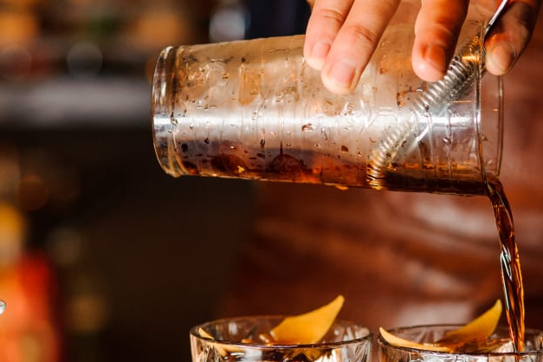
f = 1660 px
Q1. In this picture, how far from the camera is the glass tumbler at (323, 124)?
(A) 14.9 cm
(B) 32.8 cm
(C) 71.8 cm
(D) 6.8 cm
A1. C

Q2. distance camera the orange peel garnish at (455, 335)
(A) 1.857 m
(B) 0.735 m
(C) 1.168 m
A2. B

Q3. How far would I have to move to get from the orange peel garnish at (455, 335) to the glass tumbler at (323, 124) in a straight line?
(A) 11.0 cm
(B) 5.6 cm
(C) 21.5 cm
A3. A

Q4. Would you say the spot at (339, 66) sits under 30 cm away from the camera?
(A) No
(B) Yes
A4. A

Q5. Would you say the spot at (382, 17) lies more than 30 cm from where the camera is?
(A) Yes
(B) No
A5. A

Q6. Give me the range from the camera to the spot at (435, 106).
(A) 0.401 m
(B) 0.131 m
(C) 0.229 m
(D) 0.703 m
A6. D

